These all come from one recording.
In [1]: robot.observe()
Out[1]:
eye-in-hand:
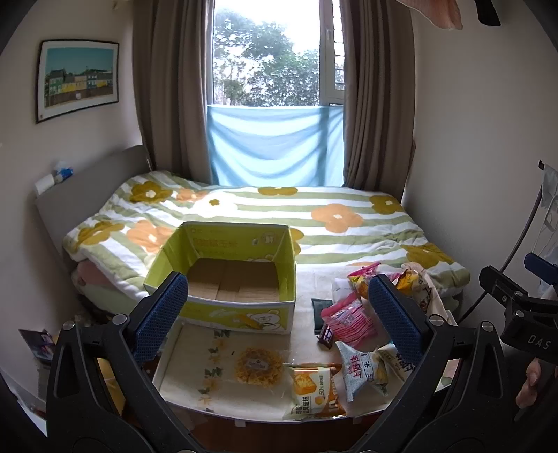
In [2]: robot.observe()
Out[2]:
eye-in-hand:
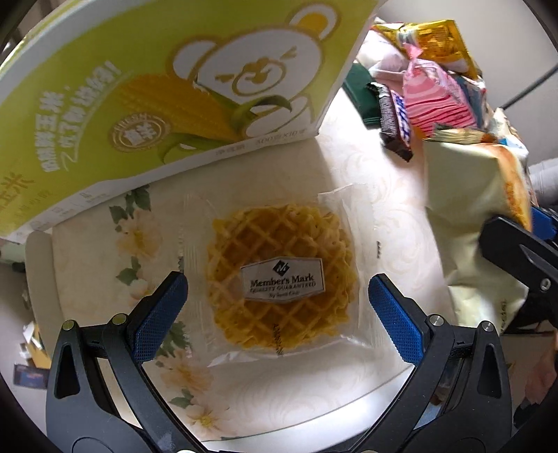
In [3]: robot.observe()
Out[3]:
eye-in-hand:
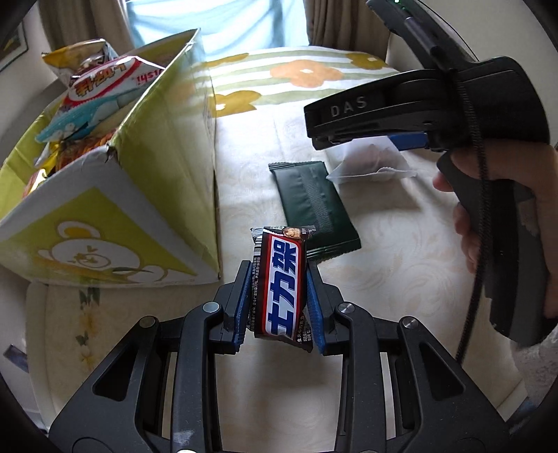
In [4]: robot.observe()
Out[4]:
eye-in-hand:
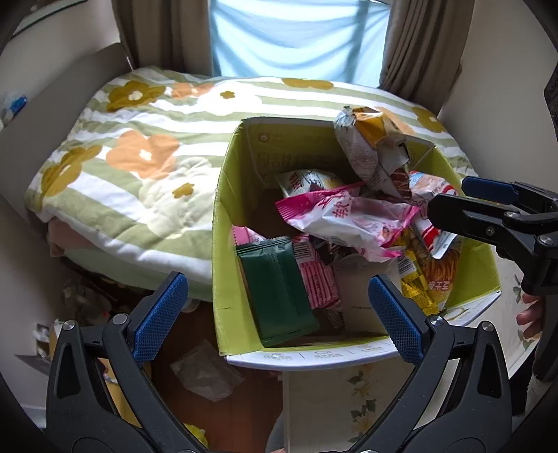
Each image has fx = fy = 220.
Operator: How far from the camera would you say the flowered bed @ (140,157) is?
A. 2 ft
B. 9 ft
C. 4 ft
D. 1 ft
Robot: A
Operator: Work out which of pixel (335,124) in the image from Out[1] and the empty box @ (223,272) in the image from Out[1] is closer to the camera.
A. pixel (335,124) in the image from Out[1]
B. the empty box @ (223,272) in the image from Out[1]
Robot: B
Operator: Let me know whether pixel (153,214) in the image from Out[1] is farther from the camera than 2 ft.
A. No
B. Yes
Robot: B
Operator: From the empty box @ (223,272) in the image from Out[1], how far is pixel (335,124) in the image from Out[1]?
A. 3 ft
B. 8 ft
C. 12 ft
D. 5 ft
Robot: D
